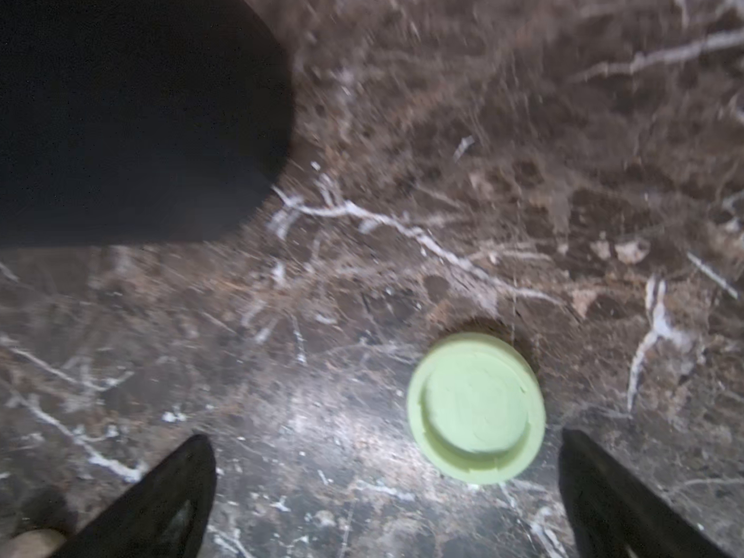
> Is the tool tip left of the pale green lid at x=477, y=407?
Yes
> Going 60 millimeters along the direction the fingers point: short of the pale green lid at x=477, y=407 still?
Yes
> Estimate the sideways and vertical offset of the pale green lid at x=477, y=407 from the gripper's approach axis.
Right by 55 millimeters, then down by 88 millimeters
